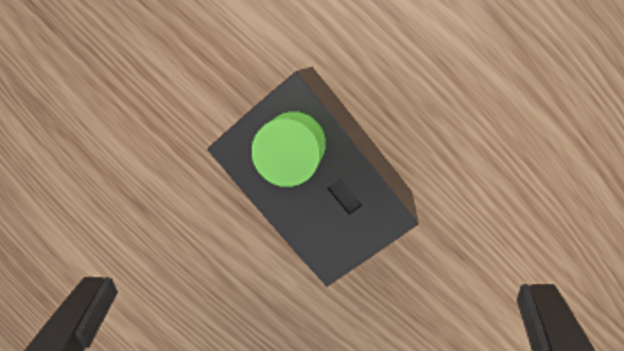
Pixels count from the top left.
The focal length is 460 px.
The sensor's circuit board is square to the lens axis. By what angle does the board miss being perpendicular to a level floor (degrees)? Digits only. 72
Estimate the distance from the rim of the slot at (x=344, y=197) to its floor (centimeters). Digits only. 0.3
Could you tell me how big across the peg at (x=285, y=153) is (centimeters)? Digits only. 2.3
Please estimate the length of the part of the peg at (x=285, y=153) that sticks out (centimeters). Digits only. 1.7
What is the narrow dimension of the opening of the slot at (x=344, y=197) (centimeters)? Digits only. 0.7
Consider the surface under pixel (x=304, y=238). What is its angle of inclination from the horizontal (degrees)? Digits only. 0
